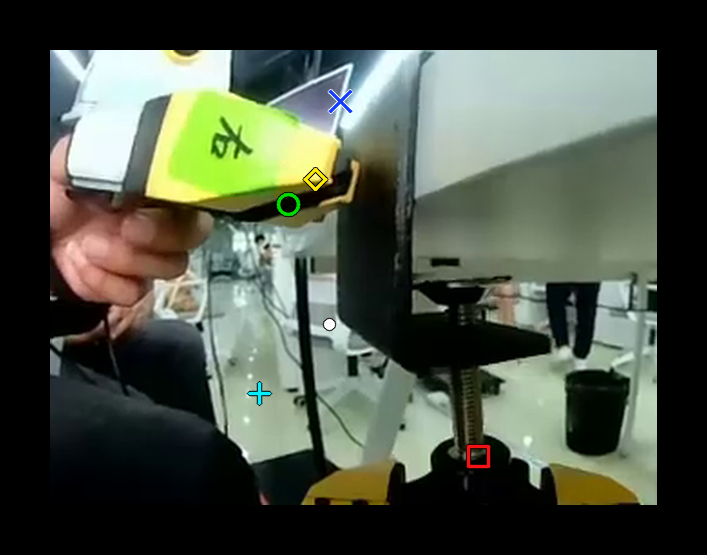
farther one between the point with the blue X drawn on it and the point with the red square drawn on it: the point with the blue X drawn on it
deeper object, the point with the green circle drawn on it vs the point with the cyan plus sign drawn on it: the point with the cyan plus sign drawn on it
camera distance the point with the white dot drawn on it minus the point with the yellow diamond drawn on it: 147.5 cm
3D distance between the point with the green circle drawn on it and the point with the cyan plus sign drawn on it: 221.9 cm
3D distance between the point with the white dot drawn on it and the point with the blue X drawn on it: 94.4 cm
